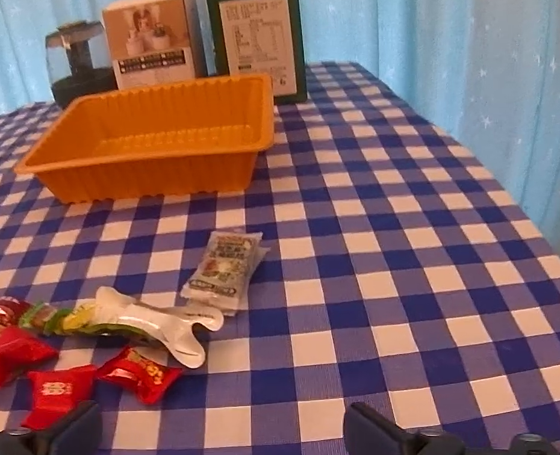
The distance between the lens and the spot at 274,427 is 24 cm.
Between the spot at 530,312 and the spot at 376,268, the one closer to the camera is the spot at 530,312.
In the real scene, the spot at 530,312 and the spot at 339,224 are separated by 18 cm, point to point.
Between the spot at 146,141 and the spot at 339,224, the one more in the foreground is the spot at 339,224.
